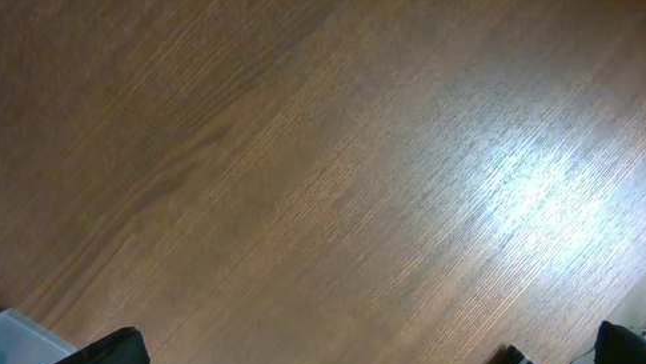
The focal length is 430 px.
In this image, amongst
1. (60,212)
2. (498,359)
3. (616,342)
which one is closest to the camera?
(616,342)

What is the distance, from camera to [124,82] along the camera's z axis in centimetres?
32.0

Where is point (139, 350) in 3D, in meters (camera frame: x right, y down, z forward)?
(-0.037, 0.034, 0.089)

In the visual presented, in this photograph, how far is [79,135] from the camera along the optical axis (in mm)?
322

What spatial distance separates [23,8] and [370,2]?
24.0 cm

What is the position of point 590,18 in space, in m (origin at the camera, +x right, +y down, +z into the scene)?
(0.227, -0.139, 0.352)

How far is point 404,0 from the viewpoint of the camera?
0.333 m

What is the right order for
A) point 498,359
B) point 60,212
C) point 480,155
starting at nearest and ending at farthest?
point 60,212 → point 480,155 → point 498,359

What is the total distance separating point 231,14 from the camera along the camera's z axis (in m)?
0.321

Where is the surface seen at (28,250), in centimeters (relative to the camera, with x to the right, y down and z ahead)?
(-21.5, 5.0, 33.0)

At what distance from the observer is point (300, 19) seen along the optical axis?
0.326 m

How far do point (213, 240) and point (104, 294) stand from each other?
9.2 centimetres

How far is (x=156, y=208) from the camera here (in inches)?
13.21

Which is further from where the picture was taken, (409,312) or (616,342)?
(409,312)

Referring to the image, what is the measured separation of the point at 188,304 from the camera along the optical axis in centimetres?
34.9

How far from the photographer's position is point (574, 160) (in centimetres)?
36.9

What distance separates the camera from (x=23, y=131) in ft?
1.043

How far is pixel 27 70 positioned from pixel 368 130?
24.4cm

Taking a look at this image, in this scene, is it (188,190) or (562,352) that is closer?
(188,190)

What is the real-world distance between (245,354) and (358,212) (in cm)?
15.1

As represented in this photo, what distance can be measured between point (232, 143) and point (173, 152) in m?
0.043

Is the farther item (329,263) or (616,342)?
(329,263)

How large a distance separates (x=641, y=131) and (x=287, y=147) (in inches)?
12.57
